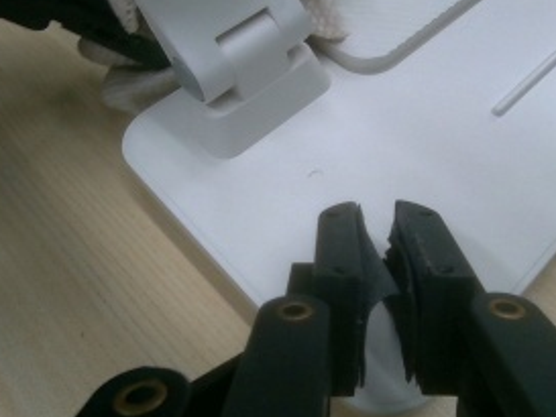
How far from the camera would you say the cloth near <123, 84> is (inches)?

6.8 inches.

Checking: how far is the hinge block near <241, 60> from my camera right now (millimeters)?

122 millimeters.

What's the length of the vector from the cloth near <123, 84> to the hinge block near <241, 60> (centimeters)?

6.8 centimeters.

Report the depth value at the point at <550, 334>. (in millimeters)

56 millimeters.

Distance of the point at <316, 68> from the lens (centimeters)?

13.9 centimeters.

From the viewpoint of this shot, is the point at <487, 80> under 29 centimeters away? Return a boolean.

True

